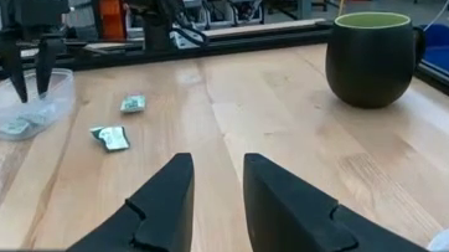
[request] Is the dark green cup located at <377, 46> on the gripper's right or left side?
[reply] right
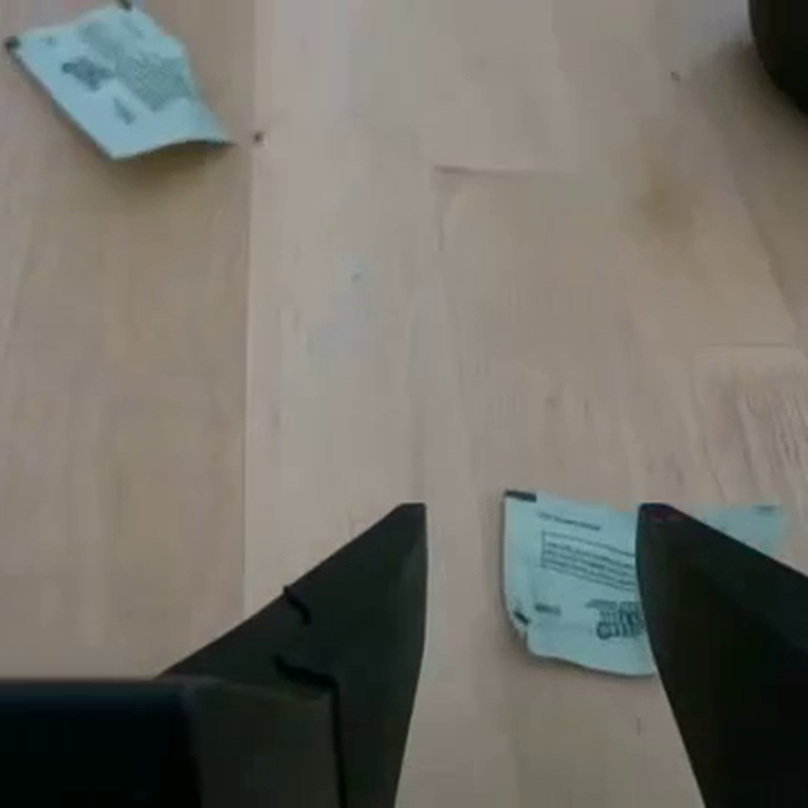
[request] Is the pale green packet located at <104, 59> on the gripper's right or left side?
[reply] left
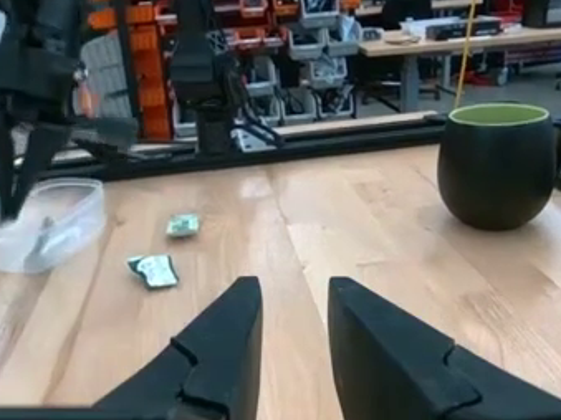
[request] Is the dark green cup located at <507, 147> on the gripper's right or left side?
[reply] right
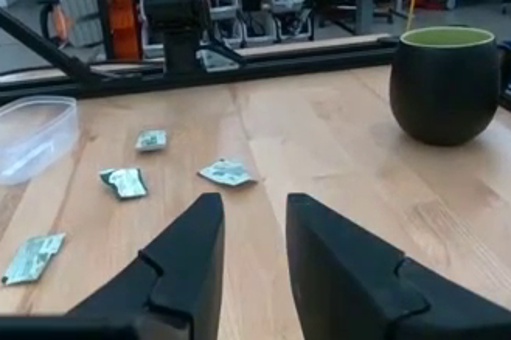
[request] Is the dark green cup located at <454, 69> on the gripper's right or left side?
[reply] right
